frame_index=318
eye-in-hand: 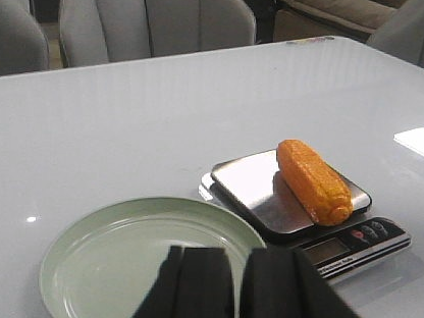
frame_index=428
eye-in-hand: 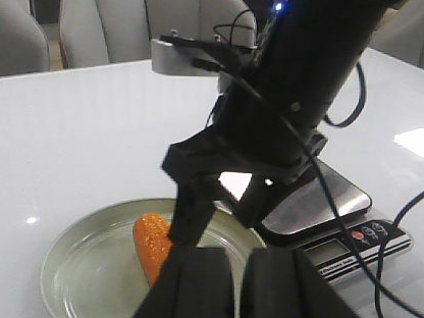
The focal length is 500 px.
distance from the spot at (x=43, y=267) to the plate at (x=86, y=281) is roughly 3.8 centimetres
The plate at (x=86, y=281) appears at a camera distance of 44.3 centimetres.
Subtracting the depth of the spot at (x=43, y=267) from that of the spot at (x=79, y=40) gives 69.2 centimetres.
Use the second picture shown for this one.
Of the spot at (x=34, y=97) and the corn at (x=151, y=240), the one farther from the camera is the spot at (x=34, y=97).
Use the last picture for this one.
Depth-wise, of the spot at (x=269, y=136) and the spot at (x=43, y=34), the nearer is the spot at (x=269, y=136).
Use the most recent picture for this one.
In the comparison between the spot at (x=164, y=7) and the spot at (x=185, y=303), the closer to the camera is the spot at (x=185, y=303).
